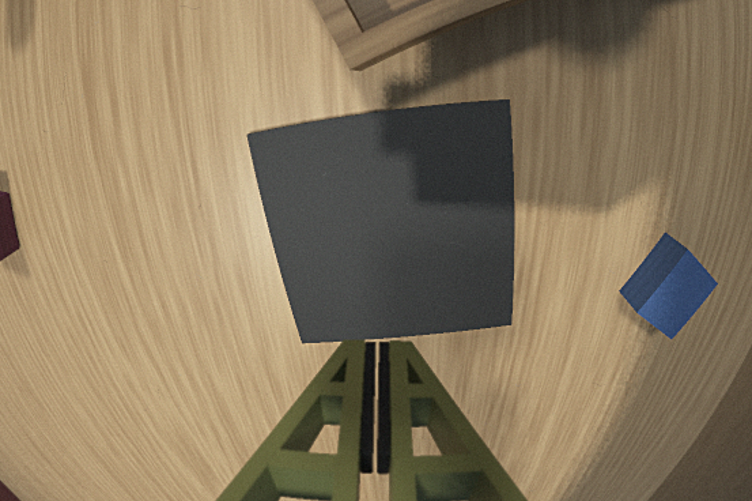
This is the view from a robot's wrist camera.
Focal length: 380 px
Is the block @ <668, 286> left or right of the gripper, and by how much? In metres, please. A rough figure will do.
Roughly 0.12 metres right for the block @ <668, 286>.
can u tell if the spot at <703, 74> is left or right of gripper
I'd say right.
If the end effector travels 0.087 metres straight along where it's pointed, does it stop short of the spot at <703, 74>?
nope
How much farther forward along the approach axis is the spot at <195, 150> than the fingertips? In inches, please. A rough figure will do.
That'd be 3 inches.
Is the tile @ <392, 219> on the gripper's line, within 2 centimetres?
yep
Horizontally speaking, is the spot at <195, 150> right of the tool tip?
nope
